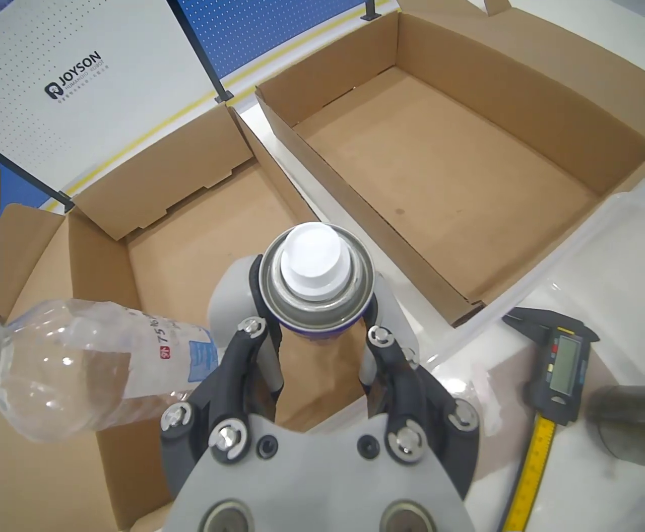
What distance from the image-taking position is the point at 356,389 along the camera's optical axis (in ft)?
0.630

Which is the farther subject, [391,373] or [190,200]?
[190,200]

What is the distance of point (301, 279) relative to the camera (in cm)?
9.1

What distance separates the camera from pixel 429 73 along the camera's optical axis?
29.4 centimetres

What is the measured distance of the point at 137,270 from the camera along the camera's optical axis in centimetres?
28.3

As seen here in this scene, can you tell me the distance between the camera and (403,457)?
0.180 feet

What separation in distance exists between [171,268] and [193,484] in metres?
0.269

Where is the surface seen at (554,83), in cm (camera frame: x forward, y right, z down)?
(19.2, 21.5, -17.4)

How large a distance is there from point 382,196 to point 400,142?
0.260ft

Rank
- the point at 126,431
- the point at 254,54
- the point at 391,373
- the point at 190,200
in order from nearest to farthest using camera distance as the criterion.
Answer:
the point at 391,373, the point at 126,431, the point at 190,200, the point at 254,54

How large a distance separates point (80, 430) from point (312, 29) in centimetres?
271.7

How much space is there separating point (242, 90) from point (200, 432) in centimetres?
234.8

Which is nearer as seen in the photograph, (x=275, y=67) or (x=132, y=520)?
(x=132, y=520)

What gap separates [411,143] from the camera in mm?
273

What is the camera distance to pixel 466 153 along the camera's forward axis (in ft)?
0.832

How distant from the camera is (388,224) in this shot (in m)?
0.171

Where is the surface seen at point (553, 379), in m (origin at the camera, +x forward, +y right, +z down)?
(0.155, 0.164, 0.071)
